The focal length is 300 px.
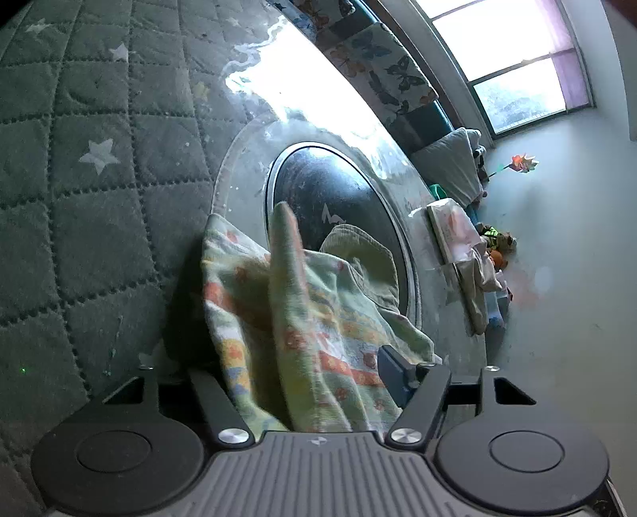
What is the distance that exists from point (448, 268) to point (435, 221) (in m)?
0.103

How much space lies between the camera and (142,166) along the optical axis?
141mm

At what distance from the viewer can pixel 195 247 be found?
0.159 m

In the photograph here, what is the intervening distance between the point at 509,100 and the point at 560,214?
1.331 metres

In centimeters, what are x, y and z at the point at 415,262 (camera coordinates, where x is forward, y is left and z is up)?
(42.4, -14.1, 2.4)

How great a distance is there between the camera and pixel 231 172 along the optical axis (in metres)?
0.195

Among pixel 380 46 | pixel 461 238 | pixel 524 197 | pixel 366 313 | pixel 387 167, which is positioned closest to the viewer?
pixel 366 313

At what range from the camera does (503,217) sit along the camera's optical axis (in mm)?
2050

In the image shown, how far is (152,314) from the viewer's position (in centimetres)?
13.0

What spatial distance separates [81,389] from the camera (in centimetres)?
9.1

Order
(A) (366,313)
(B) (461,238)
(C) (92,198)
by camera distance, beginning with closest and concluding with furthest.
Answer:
(C) (92,198), (A) (366,313), (B) (461,238)

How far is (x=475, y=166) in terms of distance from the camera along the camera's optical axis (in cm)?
193.1

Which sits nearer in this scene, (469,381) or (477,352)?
(469,381)

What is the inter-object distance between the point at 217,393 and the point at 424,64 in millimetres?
2323

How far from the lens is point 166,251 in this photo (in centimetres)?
14.4

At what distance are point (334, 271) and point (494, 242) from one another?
2149 millimetres

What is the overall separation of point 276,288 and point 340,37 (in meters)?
1.781

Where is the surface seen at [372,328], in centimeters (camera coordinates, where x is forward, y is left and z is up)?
(24.3, -4.4, -4.2)

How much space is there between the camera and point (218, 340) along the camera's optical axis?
12.2 centimetres

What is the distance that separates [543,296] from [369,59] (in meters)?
1.833

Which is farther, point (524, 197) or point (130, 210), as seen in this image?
point (524, 197)

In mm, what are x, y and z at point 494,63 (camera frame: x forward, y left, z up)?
(1800, -1585, 1962)

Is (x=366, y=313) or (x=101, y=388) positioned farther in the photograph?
(x=366, y=313)
